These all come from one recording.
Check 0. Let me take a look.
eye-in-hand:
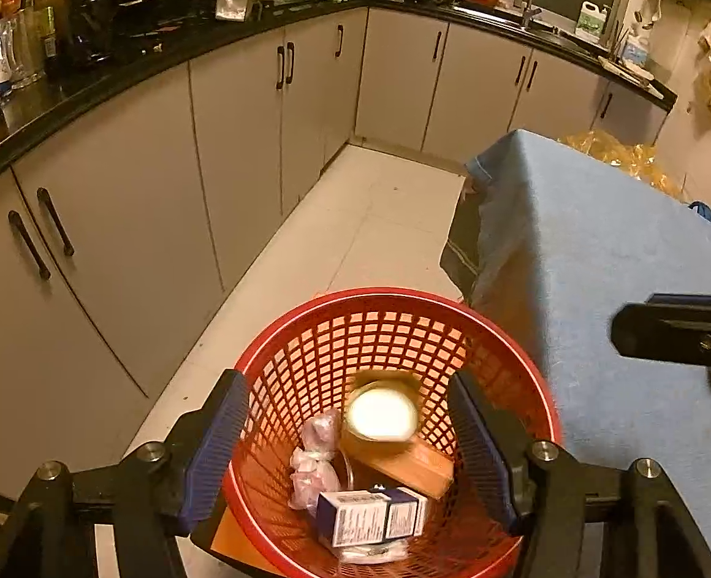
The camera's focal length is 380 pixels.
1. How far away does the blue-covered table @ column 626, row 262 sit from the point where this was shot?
13.5 inches
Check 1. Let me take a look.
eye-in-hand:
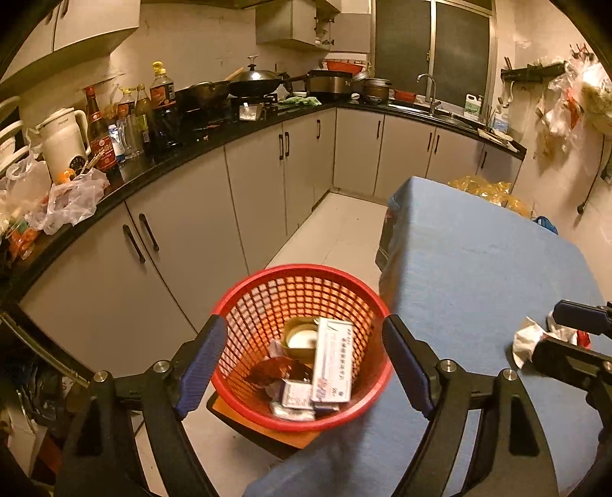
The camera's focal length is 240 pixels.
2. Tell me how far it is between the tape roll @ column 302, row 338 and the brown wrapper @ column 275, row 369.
2.4 inches
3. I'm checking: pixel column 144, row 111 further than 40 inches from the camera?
no
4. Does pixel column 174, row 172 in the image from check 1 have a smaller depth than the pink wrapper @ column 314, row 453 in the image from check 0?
no
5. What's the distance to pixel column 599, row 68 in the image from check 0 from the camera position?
44.0 inches
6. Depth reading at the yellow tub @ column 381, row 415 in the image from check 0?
11.5 inches
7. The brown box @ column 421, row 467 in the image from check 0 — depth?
10.9 inches
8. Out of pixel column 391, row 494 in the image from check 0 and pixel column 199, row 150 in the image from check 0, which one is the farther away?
pixel column 199, row 150 in the image from check 0
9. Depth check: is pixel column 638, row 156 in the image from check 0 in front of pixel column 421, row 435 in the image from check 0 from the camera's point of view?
no
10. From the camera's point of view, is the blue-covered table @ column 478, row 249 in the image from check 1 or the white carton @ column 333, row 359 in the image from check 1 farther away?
the blue-covered table
